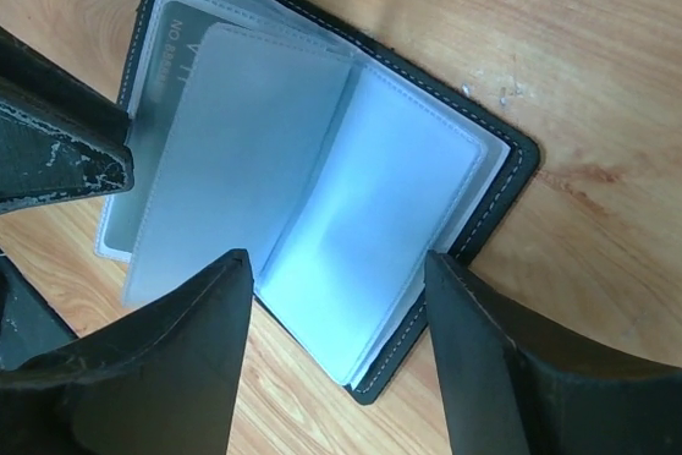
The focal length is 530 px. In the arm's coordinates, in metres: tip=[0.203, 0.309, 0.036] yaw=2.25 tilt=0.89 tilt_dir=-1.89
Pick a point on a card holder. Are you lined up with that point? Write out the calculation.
Card holder: at (495, 176)
Spot straight below the gripper: (355, 252)
Offset right in the image ~ 0.042 m
Offset up in the image ~ 0.027 m
Image right, in the arm's axes = (cos(yaw), sin(yaw)) = (cos(2.25), sin(2.25)) = (-0.628, 0.778)
Image up, in the arm's axes = (-sin(yaw), cos(yaw)) = (-0.778, -0.628)
Move = offset right * image right + offset up * image up = 0.042 * (-0.628, 0.778) + 0.027 * (-0.778, -0.628) = (-0.047, 0.016) m
Target = tip + move = (0.203, 0.309) + (-0.047, 0.016) = (0.156, 0.325) m
Distance to move = sqrt((-0.047)**2 + 0.016**2) = 0.050 m
Lined up (within 0.02 m)? 0.050 >= 0.02, so no
